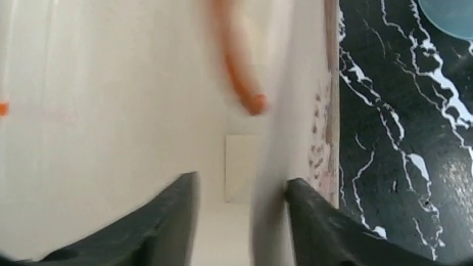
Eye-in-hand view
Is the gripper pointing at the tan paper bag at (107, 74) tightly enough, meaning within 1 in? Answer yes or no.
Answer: no
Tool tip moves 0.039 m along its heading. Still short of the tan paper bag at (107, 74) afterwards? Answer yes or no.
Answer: yes
